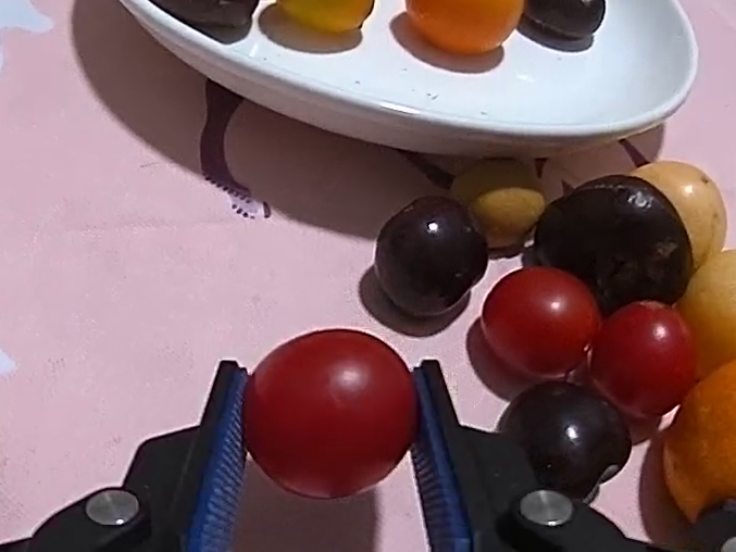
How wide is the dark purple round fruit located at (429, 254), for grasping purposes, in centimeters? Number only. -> 3.1
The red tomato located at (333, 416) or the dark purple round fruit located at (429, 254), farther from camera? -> dark purple round fruit
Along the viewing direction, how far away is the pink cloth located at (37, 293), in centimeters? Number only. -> 16.1
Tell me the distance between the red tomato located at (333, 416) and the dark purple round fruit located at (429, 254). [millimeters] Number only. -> 70
